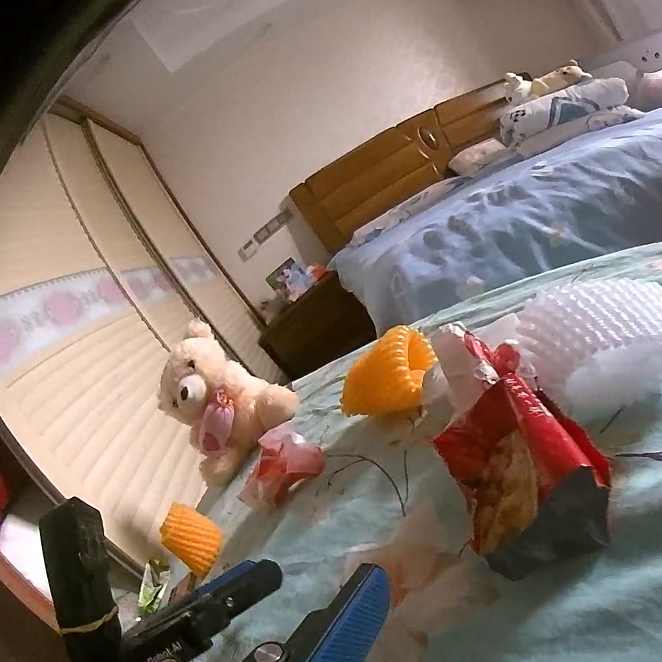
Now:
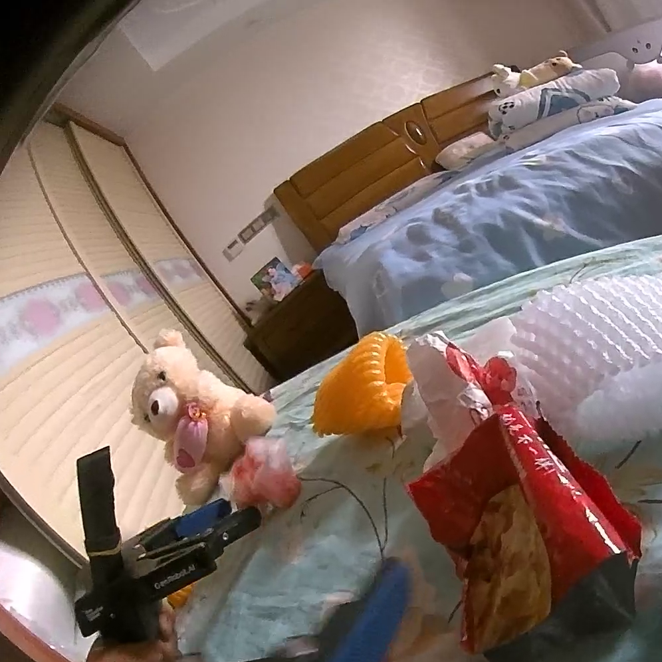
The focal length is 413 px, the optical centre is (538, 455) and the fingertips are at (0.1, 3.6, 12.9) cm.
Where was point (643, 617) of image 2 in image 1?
[615, 542]
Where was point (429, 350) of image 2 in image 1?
[449, 336]
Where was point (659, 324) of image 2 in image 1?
[631, 315]
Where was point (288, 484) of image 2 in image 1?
[316, 458]
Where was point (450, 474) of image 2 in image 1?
[465, 427]
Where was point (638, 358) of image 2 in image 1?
[612, 341]
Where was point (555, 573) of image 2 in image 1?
[540, 487]
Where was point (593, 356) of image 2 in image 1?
[578, 340]
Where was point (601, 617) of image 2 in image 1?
[581, 542]
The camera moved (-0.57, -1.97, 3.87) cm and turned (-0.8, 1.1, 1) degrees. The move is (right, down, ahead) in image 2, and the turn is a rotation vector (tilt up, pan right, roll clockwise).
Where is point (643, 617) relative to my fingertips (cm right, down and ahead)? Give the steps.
Same point in image 1: (615, 542)
Lens distortion: too large to triangulate
Depth by eye ≈ 12.0 cm
Right of the camera ≈ 3.3 cm
Down from the camera ≈ 5.1 cm
Offset = (right, down, depth) - fingertips = (3.3, 5.1, 12.0) - (0.1, 3.6, 12.9) = (3.2, 1.5, -0.9) cm
Between the fingers? maybe
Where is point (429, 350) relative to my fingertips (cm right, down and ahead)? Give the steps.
Same point in image 1: (449, 336)
Lens distortion: too large to triangulate
Depth by eye ≈ 15.7 cm
Right of the camera ≈ -4.4 cm
Down from the camera ≈ -4.2 cm
Offset = (right, down, depth) - fingertips = (-4.4, -4.2, 15.7) - (0.1, 3.6, 12.9) = (-4.5, -7.8, 2.8) cm
Between the fingers? no
